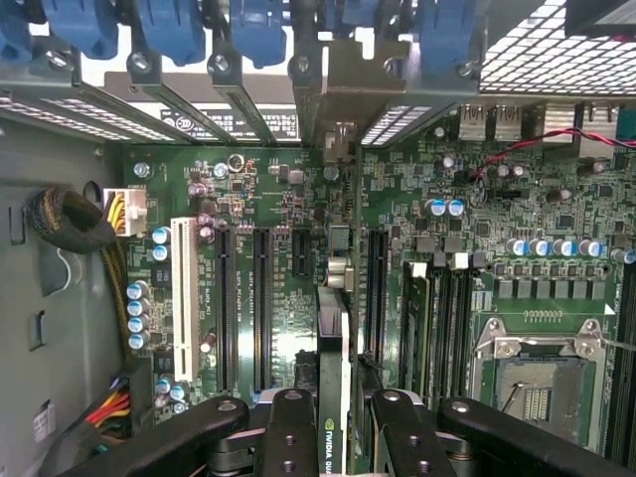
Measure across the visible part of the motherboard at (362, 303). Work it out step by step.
Physical size: about 27.2 cm
Edge pixels: (129, 312), (625, 293)
Size in pixels = sqrt((625 - 129)^2 + (312 - 293)^2) = 496 px
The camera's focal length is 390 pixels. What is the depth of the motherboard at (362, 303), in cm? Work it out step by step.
Depth = focal length * physical size / size in pixels = 390 * 27.2 / 496 = 21.4 cm
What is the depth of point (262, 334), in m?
0.215
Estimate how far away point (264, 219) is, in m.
0.210
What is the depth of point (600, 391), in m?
0.221
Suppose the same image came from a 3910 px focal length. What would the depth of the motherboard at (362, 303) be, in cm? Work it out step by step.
Depth = focal length * physical size / size in pixels = 3910 * 27.2 / 496 = 214.4 cm
